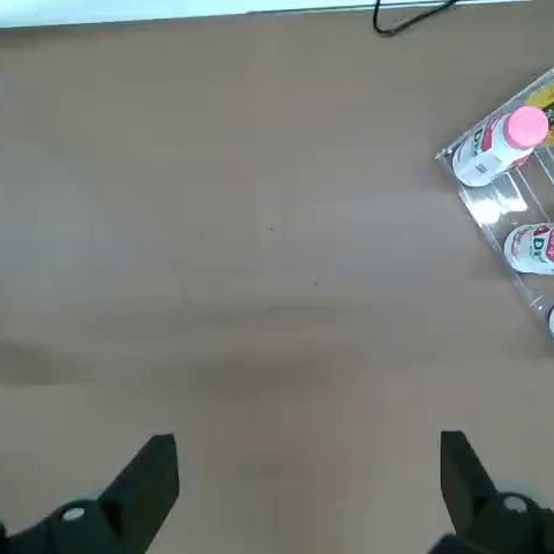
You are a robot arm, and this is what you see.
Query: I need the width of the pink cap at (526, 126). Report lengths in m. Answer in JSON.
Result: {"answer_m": 0.039}
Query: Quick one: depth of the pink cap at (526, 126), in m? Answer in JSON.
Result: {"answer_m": 0.420}
